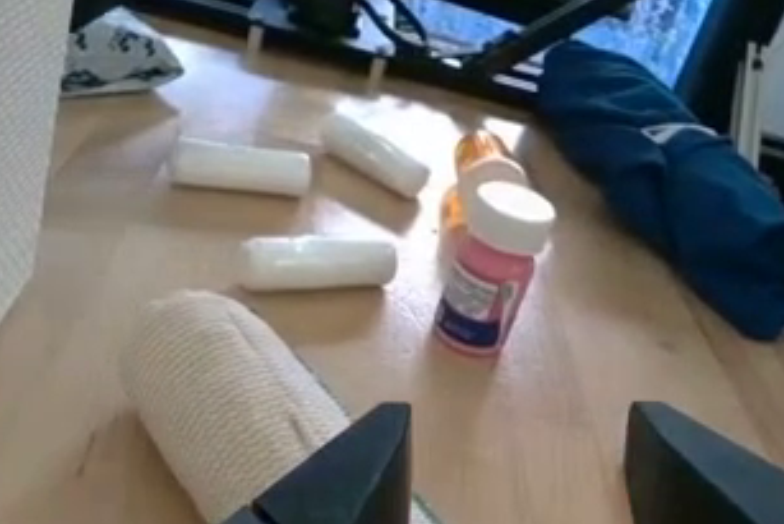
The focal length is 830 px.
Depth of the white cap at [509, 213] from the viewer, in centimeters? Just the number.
37.8

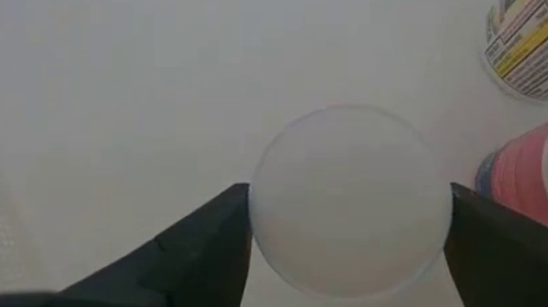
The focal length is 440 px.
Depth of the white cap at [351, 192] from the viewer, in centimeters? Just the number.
9.5

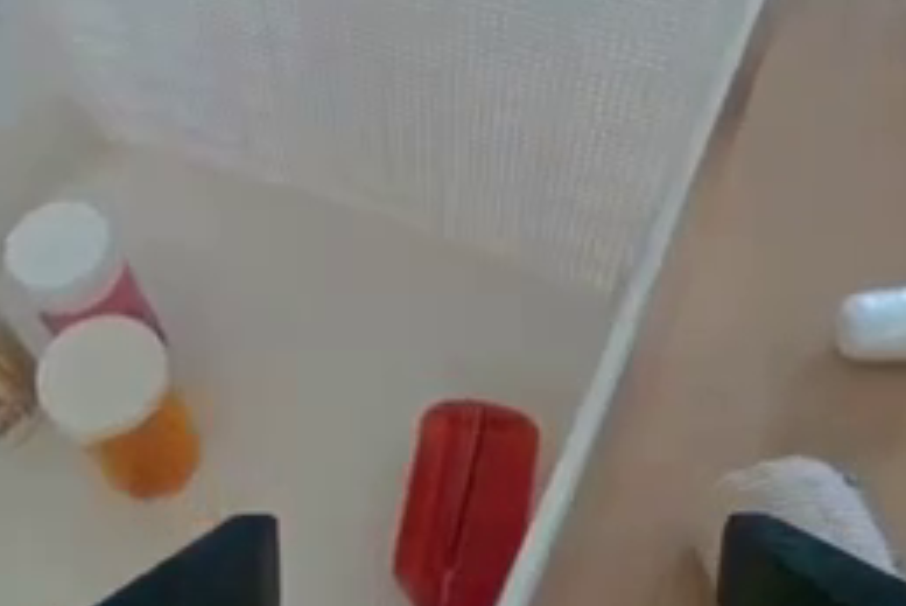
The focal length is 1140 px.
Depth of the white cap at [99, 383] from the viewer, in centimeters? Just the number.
39.4

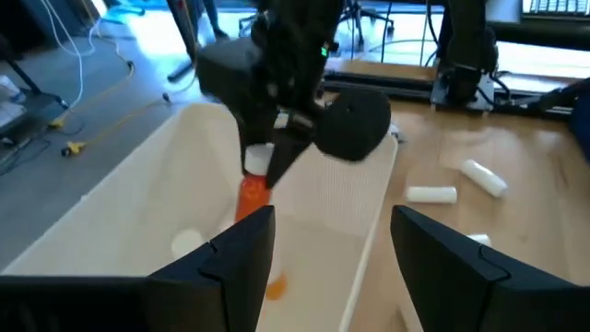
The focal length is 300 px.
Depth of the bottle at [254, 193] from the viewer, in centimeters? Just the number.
30.4

